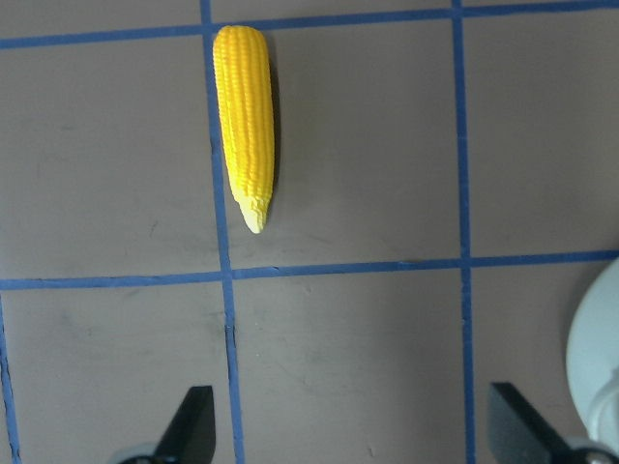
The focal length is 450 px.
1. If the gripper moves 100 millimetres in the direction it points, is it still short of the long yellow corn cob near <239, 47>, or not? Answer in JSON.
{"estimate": true}
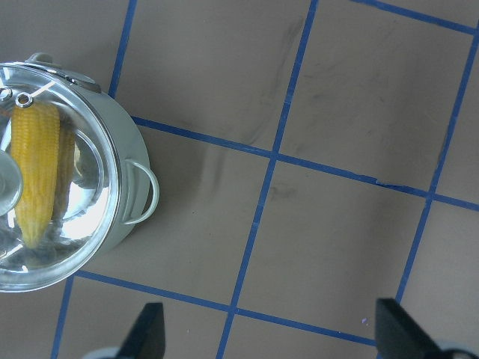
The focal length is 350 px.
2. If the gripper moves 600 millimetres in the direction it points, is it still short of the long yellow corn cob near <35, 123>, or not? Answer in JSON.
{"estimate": false}
